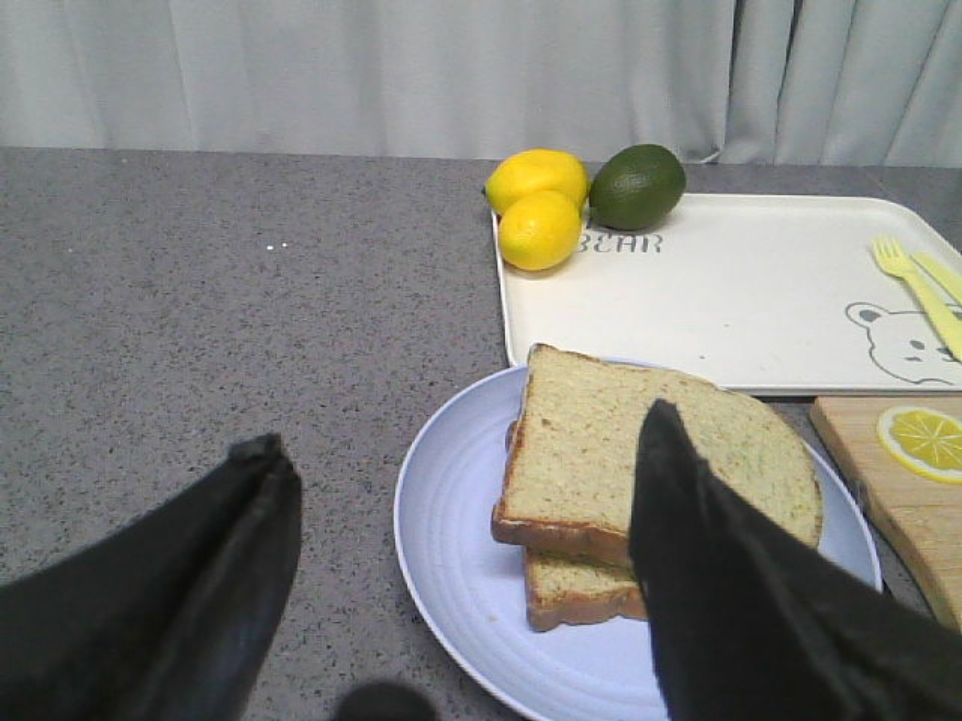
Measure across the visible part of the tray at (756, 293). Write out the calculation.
Real size ≈ 31.4 cm
Edges: (501, 295), (910, 295)
Size in pixels = 910 - 501 = 409 px
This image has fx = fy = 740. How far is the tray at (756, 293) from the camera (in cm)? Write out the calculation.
Distance = focal length * real size / size in pixels = 740 * 31.4 / 409 = 56.8 cm
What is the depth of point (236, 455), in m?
0.10
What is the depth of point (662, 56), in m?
0.70
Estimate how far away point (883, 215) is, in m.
0.67
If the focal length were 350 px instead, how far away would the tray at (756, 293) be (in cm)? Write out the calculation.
Distance = focal length * real size / size in pixels = 350 * 31.4 / 409 = 26.9 cm
